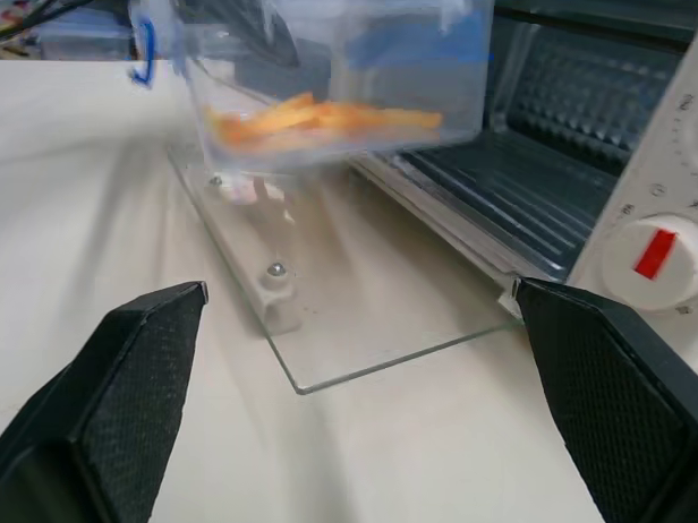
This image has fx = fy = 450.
hey which is further back, the point at (226, 255) or the point at (464, 395)
Tell me briefly.
Farther: the point at (226, 255)
Tell me how far it is between the point at (350, 273) and the point at (465, 290). Give it in m. Round it. Tell me briefly.
0.07 m or so.
The point at (465, 290) is how far from the camera in m? Round it. Tell me briefly.
Approximately 0.27 m.
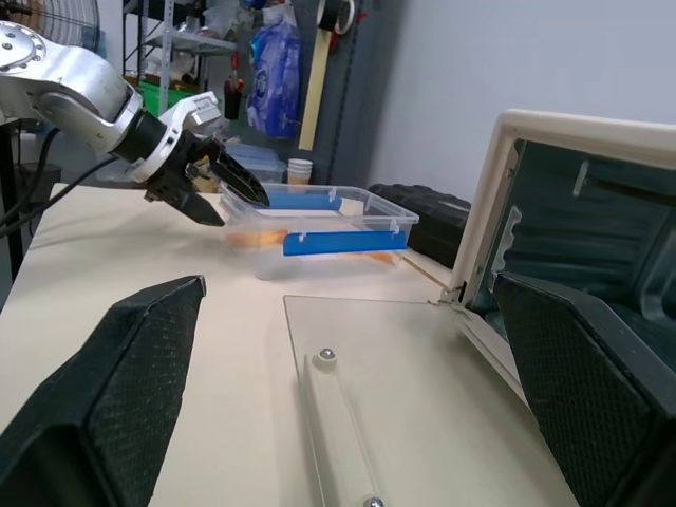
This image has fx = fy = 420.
hey which is further back, the point at (492, 160) or the point at (177, 325)
Tell me briefly.
Farther: the point at (492, 160)
Tell me how far it is between the point at (385, 348) and the point at (564, 378). Give it in m. Round it. Tell me briefly.
0.26 m or so.
The point at (385, 348) is how far from the camera in m? Round it. Tell me briefly.
Approximately 0.33 m.
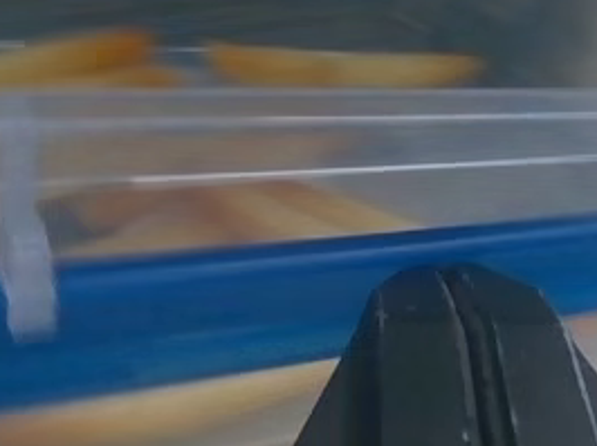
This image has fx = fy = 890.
hey which is further back, the point at (382, 328) or the point at (584, 299)
Tell me briefly.
Farther: the point at (584, 299)
Tell me how far it is between the point at (117, 281) and the point at (438, 357). Give it in m. Round it. Tell me briefly.
0.04 m or so.
The point at (438, 357) is how far from the camera in m? Round it. Tell me briefly.
Approximately 0.07 m.
